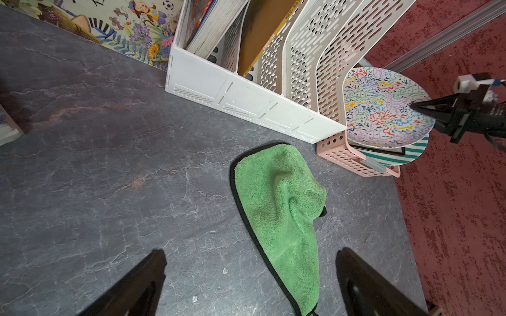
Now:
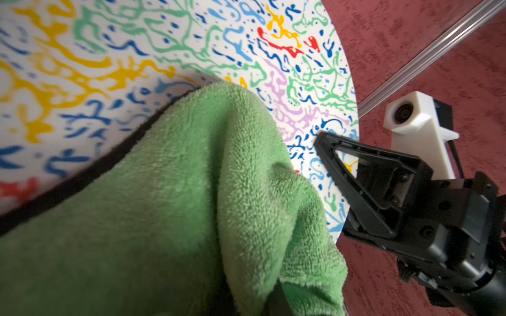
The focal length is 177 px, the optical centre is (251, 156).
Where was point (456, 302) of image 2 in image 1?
moved
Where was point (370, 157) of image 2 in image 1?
moved
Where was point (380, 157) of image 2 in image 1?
moved
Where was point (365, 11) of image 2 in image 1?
out of view
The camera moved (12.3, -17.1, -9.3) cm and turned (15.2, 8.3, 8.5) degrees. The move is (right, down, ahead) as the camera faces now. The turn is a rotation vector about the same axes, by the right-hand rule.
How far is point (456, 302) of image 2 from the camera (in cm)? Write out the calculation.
Same point in image 1: it moved, so can't triangulate
Depth ≈ 14.4 cm
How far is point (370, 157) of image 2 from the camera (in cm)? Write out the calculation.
Same point in image 1: it moved, so can't triangulate
Depth ≈ 14.4 cm
